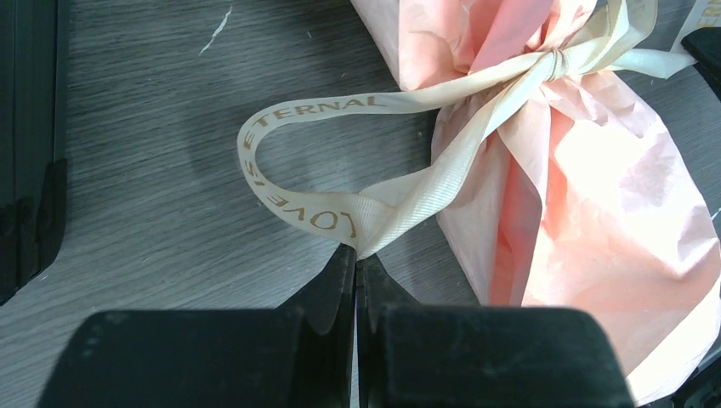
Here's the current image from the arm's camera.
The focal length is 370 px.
* **measured depth of the point at [46, 367] (mm):** 158
* **distance camera to the point at [644, 82] (mm):** 276
* **range the point at [212, 225] to the point at [46, 367] (mm):** 91
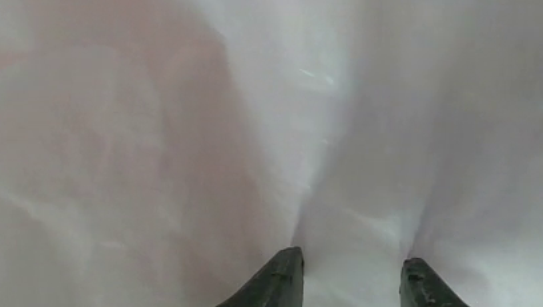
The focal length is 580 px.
* **measured depth of the point at [234, 265] (mm):** 171
* **distance camera to the point at [293, 93] (mm):** 147
* **range the point at [89, 227] to the point at [293, 93] (mm):** 78
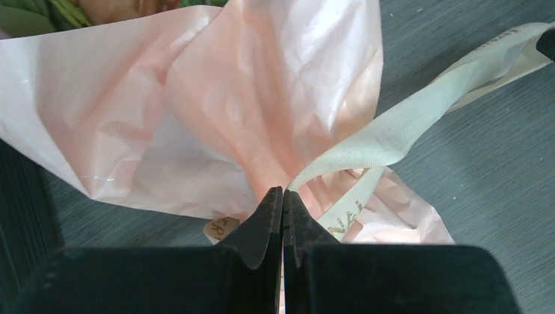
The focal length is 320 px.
* **measured depth of the point at [4, 50] (mm):** 122
* **distance camera to the point at [73, 134] (mm):** 147
* **range the point at [18, 274] to the point at [73, 134] (mm):** 116
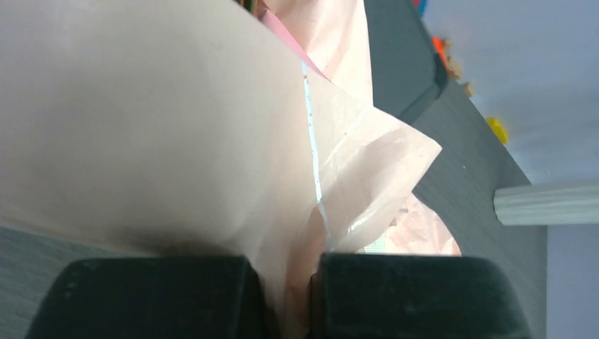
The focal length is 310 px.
* **measured depth of the point at [482, 174] (mm):** 651
* **distance camera to the point at [573, 289] (mm):** 747
* **range the point at [527, 80] to the point at [482, 174] (mm):** 215
